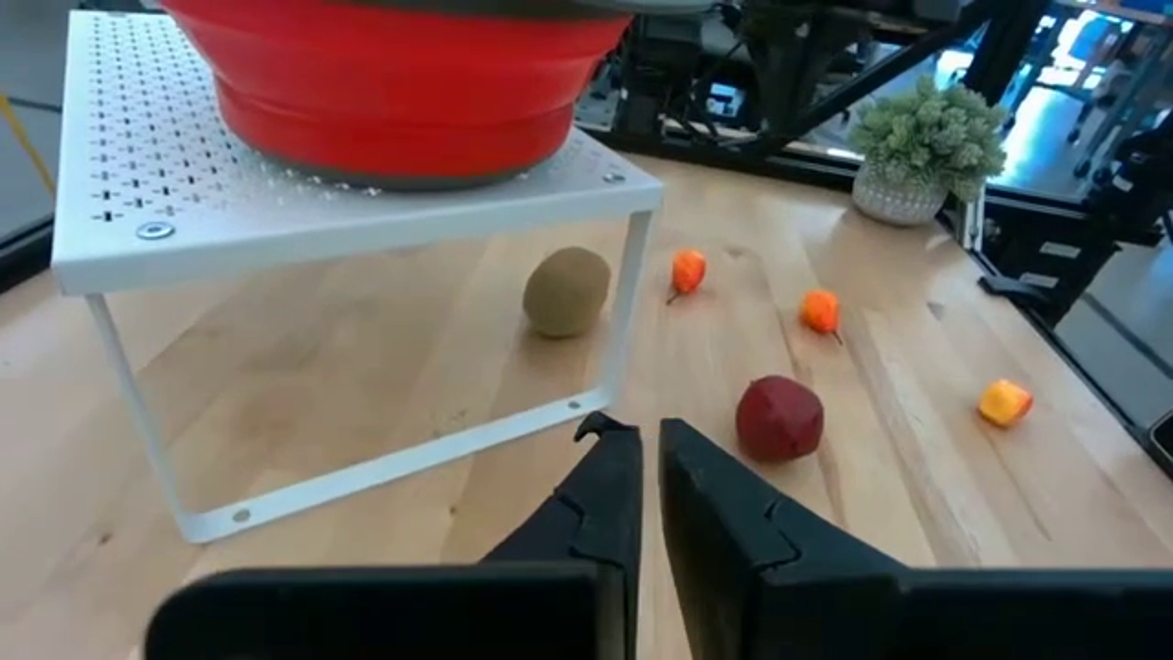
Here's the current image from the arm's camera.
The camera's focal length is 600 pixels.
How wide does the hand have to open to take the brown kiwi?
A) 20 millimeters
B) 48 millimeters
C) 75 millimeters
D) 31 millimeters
B) 48 millimeters
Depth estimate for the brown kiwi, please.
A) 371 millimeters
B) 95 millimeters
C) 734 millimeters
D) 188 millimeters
A) 371 millimeters
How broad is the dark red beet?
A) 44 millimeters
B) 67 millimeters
A) 44 millimeters
